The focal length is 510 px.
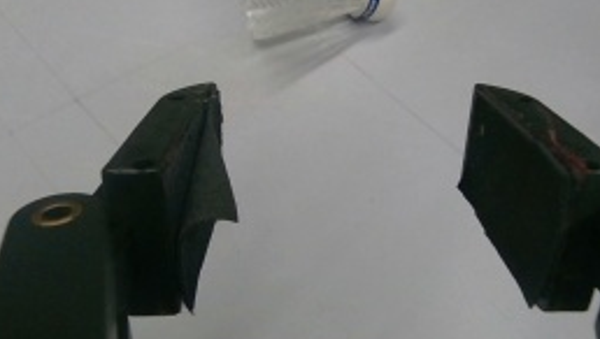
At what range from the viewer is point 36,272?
0.07 meters

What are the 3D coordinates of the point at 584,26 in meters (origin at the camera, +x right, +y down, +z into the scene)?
(0.180, -0.091, 0.309)

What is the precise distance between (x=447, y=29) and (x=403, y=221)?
13.6cm

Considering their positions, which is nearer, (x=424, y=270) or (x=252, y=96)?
(x=424, y=270)

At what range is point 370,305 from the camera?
19.5 centimetres

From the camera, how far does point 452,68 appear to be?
0.895 feet

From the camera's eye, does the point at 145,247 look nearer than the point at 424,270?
Yes

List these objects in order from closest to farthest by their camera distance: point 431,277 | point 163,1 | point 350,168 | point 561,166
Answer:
point 561,166
point 431,277
point 350,168
point 163,1

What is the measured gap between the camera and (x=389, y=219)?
0.22m

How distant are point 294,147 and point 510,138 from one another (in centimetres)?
14.5

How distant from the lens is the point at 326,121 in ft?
0.79

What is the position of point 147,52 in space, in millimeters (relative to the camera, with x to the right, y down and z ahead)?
(-75, -58, 250)

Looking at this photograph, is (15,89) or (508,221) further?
(15,89)

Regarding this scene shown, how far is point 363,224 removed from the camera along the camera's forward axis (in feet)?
0.70

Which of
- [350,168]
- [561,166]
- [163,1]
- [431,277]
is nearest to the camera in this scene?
[561,166]

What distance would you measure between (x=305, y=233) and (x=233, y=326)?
0.153ft

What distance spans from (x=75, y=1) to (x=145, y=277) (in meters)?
0.23

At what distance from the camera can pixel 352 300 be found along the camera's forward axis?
0.20m

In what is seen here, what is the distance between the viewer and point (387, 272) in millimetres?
203

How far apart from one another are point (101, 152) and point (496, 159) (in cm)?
17.2

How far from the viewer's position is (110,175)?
77 millimetres

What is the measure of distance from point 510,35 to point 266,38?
0.484ft

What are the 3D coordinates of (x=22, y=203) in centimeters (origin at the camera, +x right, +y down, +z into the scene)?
(-10.8, 1.3, 20.0)
